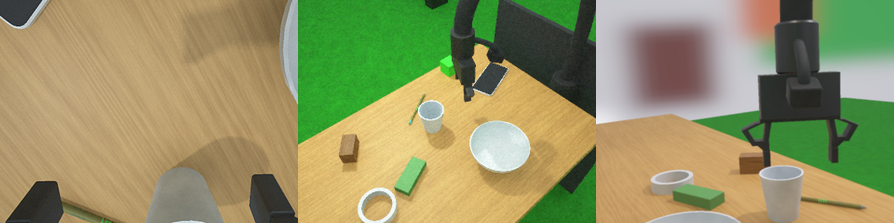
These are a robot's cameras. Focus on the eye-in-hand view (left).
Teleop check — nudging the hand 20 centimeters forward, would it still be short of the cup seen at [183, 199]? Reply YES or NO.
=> NO.
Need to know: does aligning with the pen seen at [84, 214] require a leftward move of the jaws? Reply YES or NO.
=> YES.
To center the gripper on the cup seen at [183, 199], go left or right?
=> Right.
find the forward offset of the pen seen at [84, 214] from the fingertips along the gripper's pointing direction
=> 0.114 meters.
